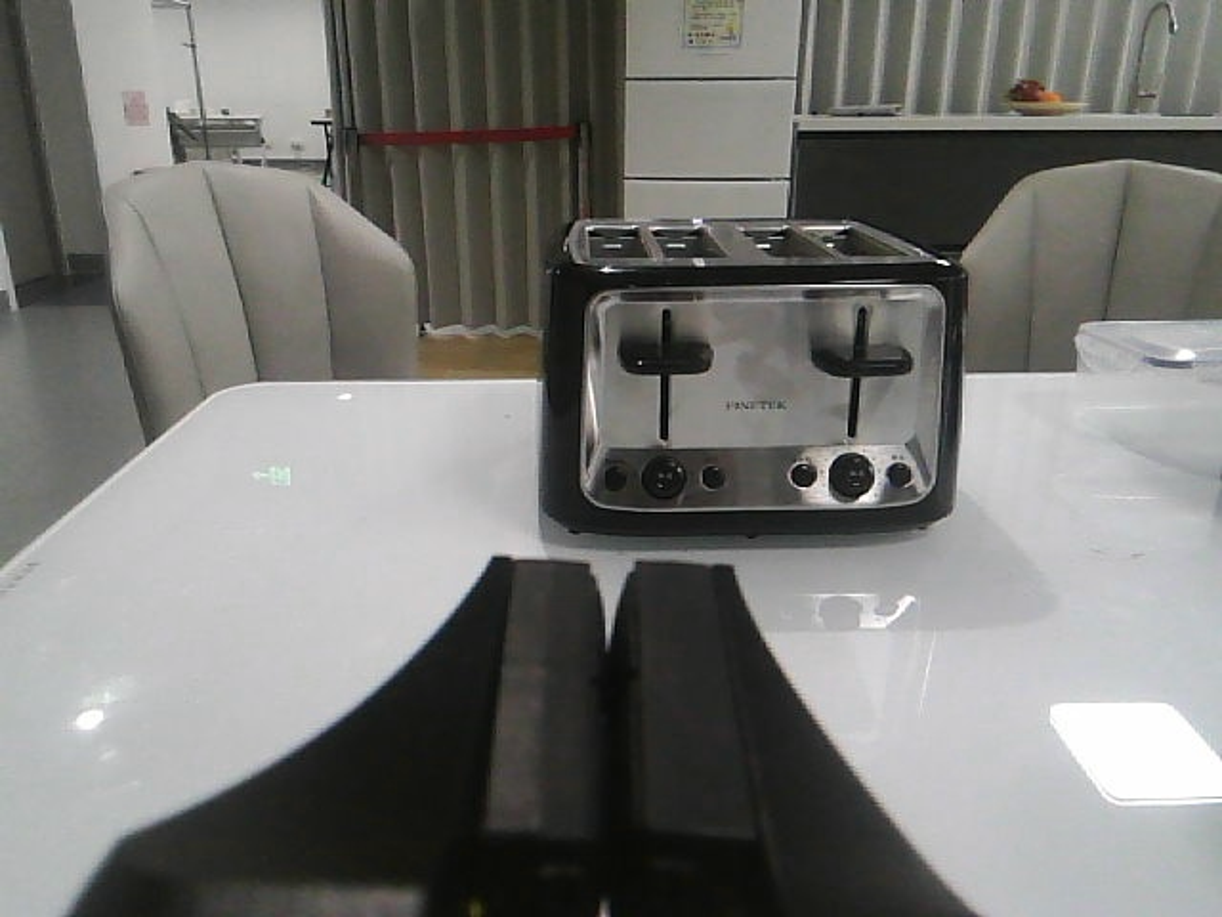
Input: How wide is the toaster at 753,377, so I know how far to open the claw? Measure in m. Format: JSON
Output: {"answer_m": 0.249}
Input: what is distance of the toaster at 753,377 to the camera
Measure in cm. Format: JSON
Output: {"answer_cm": 55.8}
